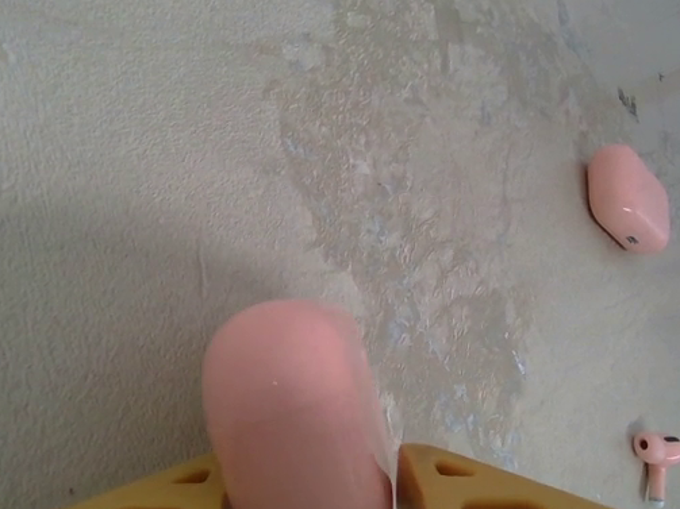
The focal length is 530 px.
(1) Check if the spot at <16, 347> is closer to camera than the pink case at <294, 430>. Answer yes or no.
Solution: No.
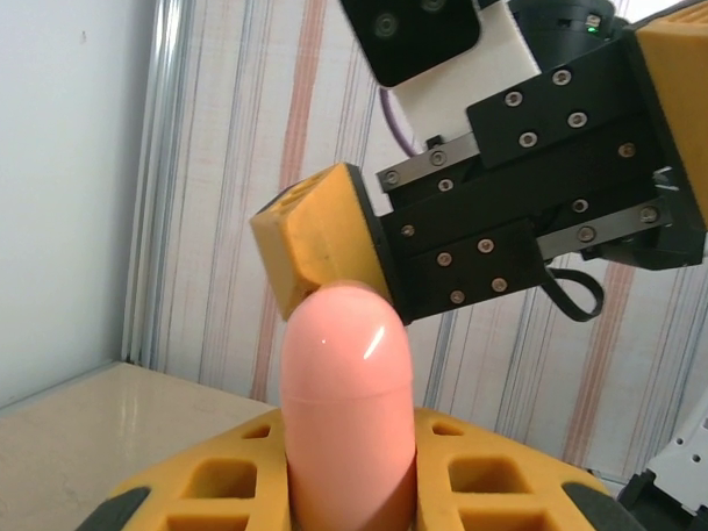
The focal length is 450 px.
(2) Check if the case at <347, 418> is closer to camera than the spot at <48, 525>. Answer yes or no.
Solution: Yes.
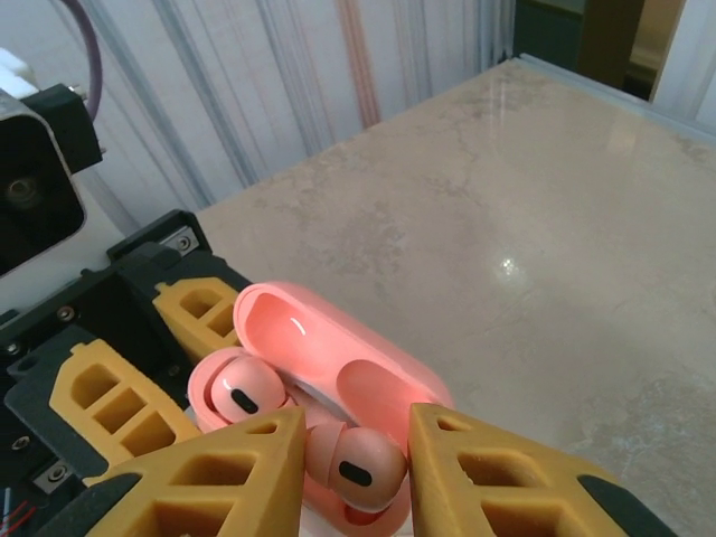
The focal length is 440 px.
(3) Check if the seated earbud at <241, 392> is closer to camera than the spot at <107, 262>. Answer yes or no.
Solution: Yes.
